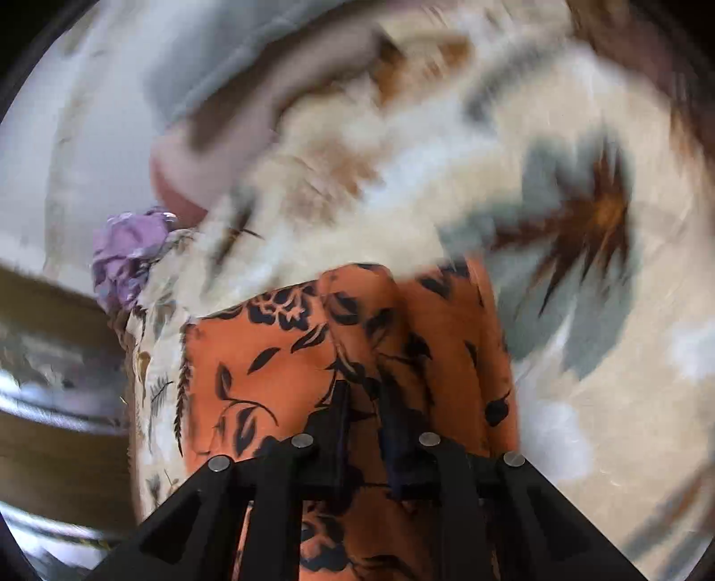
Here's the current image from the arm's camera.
Prompt: What's the distance to pixel (x=467, y=245) from the camera position in centimeters? Number only.
Response: 14.2

Prompt: Calculate the distance from pixel (x=298, y=168) to pixel (x=467, y=245). (Unit: centimeters) Number only.
Response: 22.3

Prompt: Estimate how far from the lens pixel (x=191, y=295) is. (Unit: centimeters) Number only.
Response: 37.4

Prompt: Determine whether pixel (x=288, y=394) or pixel (x=298, y=168) is closer to the camera.
Response: pixel (x=288, y=394)

Prompt: Let me know the depth of pixel (x=525, y=287). (Unit: centimeters) Number only.
Response: 11.9

